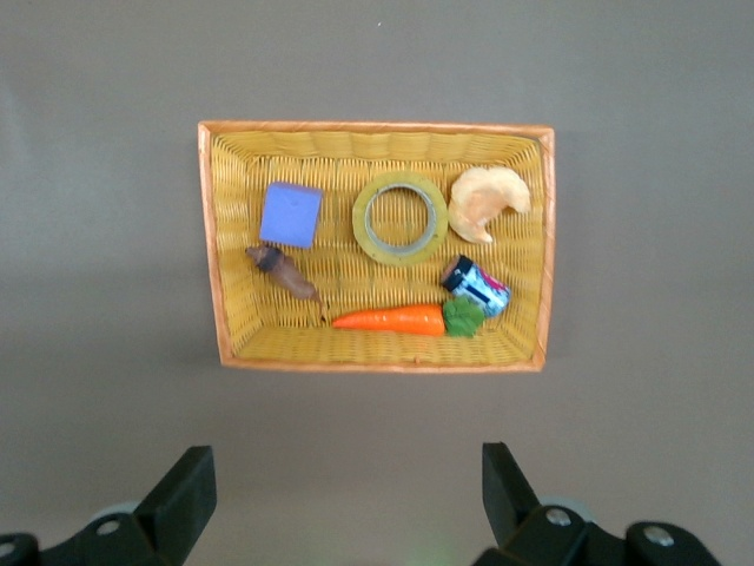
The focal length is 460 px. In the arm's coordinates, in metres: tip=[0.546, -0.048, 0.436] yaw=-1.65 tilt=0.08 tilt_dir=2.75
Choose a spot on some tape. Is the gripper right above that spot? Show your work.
Tape: pixel (383, 252)
Where the gripper would land: (376, 267)
Gap right in the picture ≈ 0.009 m
Gap up in the picture ≈ 0.024 m
Picture right, in the arm's axes = (cos(yaw), sin(yaw)) = (cos(-1.65), sin(-1.65)) = (-0.079, -0.997)
Picture up, in the arm's axes = (-sin(yaw), cos(yaw)) = (0.997, -0.079)
Move = gap right × picture right + gap up × picture up = 0.009 × (-0.079, -0.997) + 0.024 × (0.997, -0.079) = (0.023, -0.011) m
Goal = tip + move = (0.546, -0.048) + (0.023, -0.011) = (0.569, -0.059) m
Length of the move = √(0.023² + (-0.011)²) = 0.025 m
Lined up (within 0.02 m)? 0.025 ≥ 0.02, so no
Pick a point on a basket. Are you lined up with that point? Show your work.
Basket: pixel (273, 330)
Where the gripper would land: (376, 267)
Gap right in the picture ≈ -0.132 m
Gap up in the picture ≈ -0.080 m
Picture right, in the arm's axes = (cos(yaw), sin(yaw)) = (cos(-1.65), sin(-1.65)) = (-0.079, -0.997)
Picture up, in the arm's axes = (-sin(yaw), cos(yaw)) = (0.997, -0.079)
Move = gap right × picture right + gap up × picture up = -0.132 × (-0.079, -0.997) + (-0.080) × (0.997, -0.079) = (-0.069, 0.138) m
Goal = tip + move = (0.546, -0.048) + (-0.069, 0.138) = (0.477, 0.090) m
Length of the move = √((-0.069)² + 0.138²) = 0.154 m
Lined up (within 0.02 m)? 0.154 ≥ 0.02, so no
